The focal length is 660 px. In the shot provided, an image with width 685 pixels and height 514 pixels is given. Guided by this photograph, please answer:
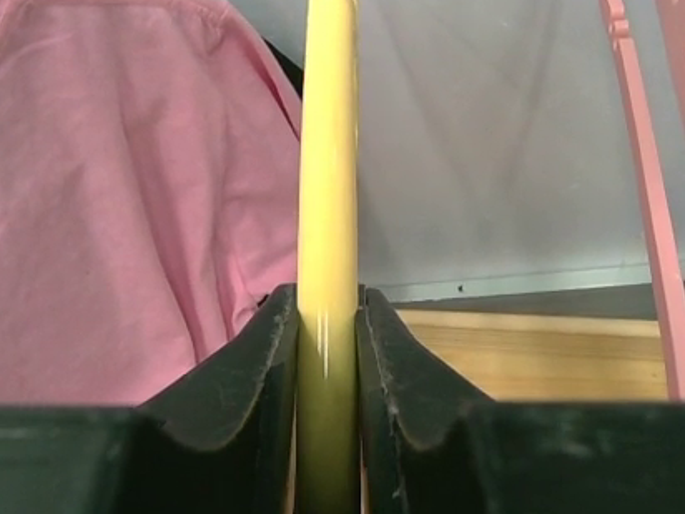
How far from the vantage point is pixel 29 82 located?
0.303 m

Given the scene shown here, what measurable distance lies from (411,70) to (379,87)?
0.028 m

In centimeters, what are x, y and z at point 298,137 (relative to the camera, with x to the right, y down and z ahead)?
(-3.1, -8.5, 45.8)

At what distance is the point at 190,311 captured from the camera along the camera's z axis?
1.407ft

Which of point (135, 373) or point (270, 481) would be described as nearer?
point (270, 481)

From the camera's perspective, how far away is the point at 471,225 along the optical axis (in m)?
0.626

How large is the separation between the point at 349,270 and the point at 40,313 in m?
0.281

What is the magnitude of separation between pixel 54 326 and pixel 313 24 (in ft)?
0.909

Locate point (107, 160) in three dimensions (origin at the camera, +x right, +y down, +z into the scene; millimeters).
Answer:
(-126, -52, 345)

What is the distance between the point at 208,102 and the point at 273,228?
0.357 feet

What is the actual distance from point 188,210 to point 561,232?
1.255ft

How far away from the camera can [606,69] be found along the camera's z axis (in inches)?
18.47

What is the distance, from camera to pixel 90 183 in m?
0.344

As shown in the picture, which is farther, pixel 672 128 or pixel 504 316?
pixel 504 316

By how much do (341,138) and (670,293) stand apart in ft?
0.491

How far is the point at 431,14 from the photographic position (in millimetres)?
439

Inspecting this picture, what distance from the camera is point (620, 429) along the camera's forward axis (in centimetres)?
3.4

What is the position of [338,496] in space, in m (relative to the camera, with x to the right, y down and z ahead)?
(-0.001, 0.039, 0.108)

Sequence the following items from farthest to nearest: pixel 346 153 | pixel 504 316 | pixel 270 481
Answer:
pixel 504 316 > pixel 346 153 > pixel 270 481

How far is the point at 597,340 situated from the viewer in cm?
57.1

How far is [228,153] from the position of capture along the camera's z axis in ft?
1.319

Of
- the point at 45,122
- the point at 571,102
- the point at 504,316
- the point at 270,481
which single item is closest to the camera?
the point at 270,481

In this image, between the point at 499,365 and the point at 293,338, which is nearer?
the point at 293,338
